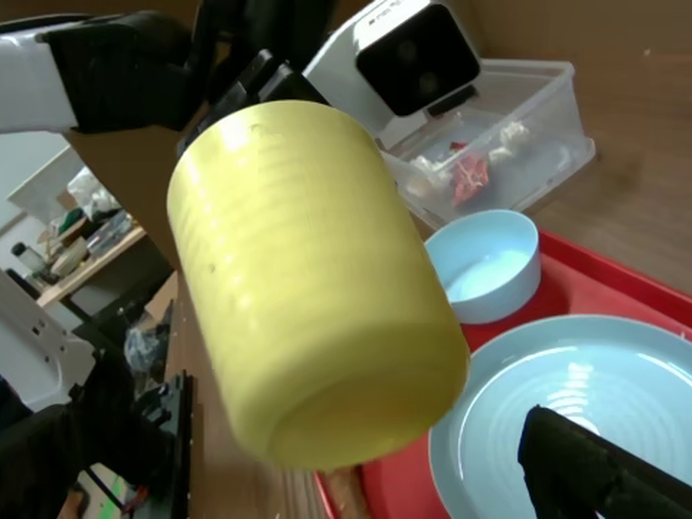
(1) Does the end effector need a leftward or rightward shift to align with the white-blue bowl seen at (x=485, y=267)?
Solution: right
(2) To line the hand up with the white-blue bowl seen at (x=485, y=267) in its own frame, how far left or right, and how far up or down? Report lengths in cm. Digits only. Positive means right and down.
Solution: [18.4, 13.2]
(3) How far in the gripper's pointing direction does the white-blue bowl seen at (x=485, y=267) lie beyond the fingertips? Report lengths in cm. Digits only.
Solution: 35.1
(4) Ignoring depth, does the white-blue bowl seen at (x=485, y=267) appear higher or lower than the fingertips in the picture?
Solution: higher
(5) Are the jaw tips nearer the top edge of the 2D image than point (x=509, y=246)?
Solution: no
